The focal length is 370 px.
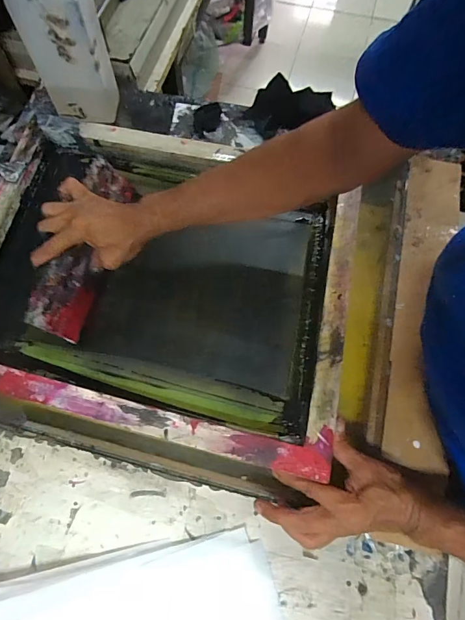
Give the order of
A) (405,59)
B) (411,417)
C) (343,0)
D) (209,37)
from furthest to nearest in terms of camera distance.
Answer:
(343,0), (209,37), (411,417), (405,59)

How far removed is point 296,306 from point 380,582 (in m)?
0.32

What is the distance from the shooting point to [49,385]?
423 mm

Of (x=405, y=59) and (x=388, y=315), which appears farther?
(x=388, y=315)

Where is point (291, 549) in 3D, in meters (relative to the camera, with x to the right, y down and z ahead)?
(0.064, 0.268, 0.439)

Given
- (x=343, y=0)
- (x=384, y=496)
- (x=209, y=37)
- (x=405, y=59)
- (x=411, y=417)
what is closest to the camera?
(x=405, y=59)

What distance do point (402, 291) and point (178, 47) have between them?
669 mm

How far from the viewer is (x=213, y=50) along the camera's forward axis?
1.39m

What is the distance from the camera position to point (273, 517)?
1.306 ft

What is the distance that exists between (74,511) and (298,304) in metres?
0.37

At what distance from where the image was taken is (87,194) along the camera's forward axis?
44.6 centimetres

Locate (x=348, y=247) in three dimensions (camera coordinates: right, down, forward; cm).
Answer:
(14.6, -8.1, 48.9)

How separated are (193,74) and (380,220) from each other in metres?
1.15

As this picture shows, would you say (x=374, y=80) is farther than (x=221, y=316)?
No

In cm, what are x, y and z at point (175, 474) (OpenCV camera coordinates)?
(-7.0, 19.8, 45.4)

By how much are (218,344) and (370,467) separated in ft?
0.72

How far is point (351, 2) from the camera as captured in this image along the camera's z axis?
1.86 metres

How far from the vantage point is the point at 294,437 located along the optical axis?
453mm

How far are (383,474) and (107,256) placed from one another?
39.0cm

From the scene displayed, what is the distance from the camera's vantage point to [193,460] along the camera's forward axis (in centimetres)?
46.0

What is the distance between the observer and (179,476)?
453 millimetres

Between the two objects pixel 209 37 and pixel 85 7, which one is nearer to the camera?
pixel 85 7

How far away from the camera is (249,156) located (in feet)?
1.33
